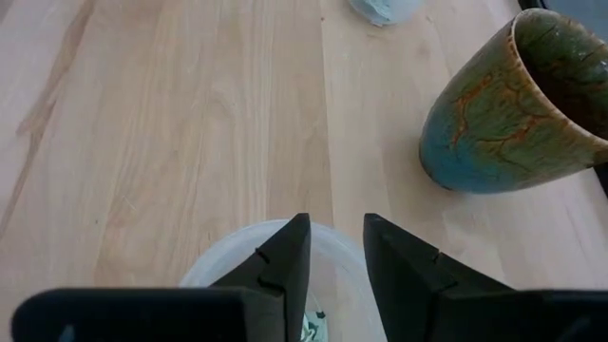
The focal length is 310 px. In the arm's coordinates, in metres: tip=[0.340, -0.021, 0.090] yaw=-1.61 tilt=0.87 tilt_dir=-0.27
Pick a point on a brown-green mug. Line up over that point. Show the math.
Brown-green mug: at (516, 132)
Going straight down, the gripper lands at: (281, 272)
Offset right in the picture: about 0.112 m
Offset up in the picture: about 0.065 m
Picture right, in the arm's axes = (cos(yaw), sin(yaw)) = (cos(-1.61), sin(-1.61)) = (-0.039, -0.999)
Picture up, in the arm's axes = (-sin(yaw), cos(yaw)) = (0.999, -0.039)
Move = offset right * picture right + offset up * picture up = 0.112 * (-0.039, -0.999) + 0.065 * (0.999, -0.039) = (0.061, -0.114) m
Goal = tip + move = (0.340, -0.021) + (0.061, -0.114) = (0.401, -0.135) m
Length of the move = sqrt(0.061^2 + (-0.114)^2) = 0.129 m
Already lined up (within 0.02 m)? 0.129 >= 0.02, so no
